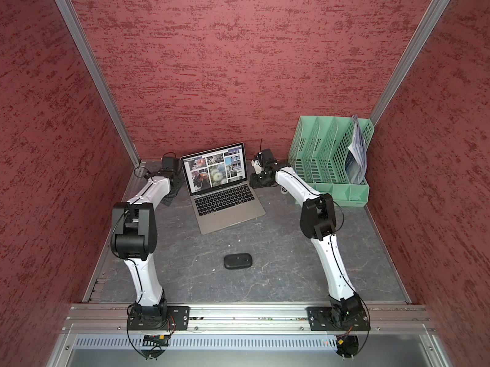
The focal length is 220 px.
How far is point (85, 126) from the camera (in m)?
0.84
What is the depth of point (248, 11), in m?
0.73
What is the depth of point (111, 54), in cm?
84.1
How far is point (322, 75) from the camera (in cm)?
89.8
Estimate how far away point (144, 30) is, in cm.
77.8
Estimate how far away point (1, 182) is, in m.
0.54
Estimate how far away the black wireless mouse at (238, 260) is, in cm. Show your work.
Endpoints: (224, 260), (253, 260)
True size ~ 11.3 cm
Apparent size = 253 - 224 = 29 px
Distance = focal length * true size / apparent size = 220 * 11.3 / 29 = 85.7 cm
